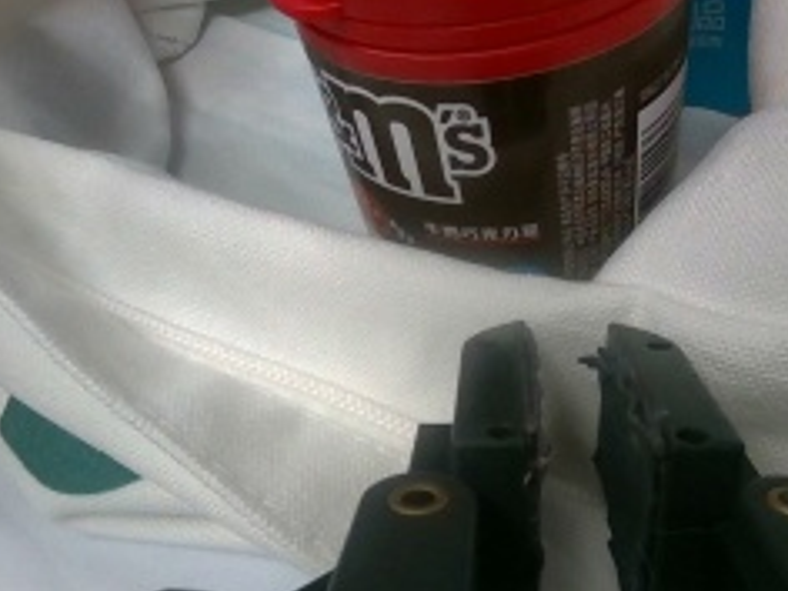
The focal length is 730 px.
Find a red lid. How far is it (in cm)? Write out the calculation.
Location: (492, 18)
Opposite edges: (292, 18), (656, 18)
Apparent size = 656 - 292 = 364 px
Real size: about 4.9 cm
Depth = focal length * real size / apparent size = 730 * 4.9 / 364 = 9.8 cm
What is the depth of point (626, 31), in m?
0.097
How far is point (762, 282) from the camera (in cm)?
9.3
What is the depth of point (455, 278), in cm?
10.4
